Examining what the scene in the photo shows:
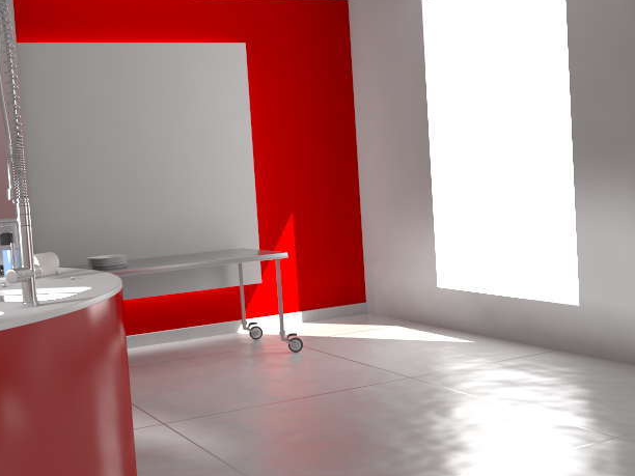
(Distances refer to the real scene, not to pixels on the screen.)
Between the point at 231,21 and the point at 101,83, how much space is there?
1.30 m

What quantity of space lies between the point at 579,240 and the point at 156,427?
2757 millimetres

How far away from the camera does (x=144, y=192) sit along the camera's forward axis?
6.47m

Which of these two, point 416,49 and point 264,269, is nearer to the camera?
point 416,49

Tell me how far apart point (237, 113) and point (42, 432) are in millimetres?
4603

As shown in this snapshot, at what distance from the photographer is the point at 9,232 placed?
11.9 feet

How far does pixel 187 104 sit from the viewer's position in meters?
6.61

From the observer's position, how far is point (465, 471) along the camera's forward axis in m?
3.66

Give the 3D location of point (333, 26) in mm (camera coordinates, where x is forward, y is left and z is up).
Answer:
(7527, -128, 1726)

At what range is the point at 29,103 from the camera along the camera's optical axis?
6054 mm

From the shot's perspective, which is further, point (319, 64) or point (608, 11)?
point (319, 64)

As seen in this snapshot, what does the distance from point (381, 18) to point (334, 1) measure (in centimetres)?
53

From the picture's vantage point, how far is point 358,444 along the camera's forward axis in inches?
161

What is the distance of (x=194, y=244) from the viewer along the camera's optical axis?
6670mm

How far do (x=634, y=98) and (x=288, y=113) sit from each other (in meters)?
2.95

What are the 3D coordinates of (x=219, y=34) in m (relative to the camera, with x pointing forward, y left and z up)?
(7.03, 0.75, 1.56)

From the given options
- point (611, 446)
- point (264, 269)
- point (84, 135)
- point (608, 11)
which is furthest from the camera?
point (264, 269)

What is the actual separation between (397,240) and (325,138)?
3.39ft

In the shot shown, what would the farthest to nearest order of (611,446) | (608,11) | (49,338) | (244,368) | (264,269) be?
1. (264,269)
2. (244,368)
3. (608,11)
4. (611,446)
5. (49,338)

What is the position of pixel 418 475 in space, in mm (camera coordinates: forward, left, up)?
(3640, -393, -930)

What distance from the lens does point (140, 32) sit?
6.73 meters

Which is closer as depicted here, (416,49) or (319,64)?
(416,49)

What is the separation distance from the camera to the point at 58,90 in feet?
20.2
